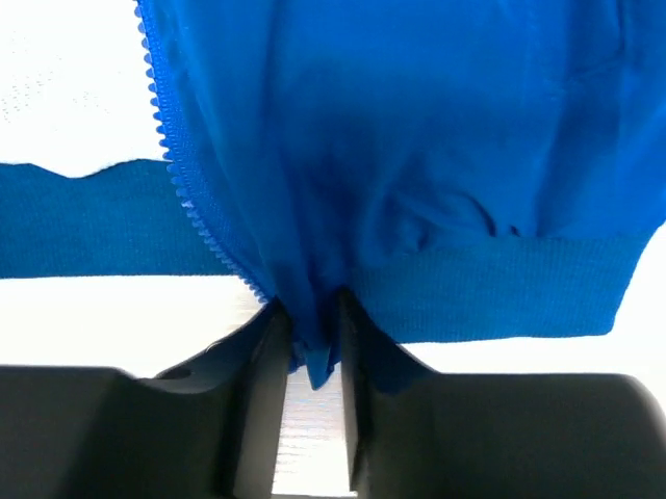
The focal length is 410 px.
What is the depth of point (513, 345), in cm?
15.2
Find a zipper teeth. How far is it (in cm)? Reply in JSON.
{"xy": [174, 153], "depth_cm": 11.4}
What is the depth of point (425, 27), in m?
0.104
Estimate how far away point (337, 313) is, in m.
0.137
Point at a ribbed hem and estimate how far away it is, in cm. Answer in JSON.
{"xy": [512, 286], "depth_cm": 13.7}
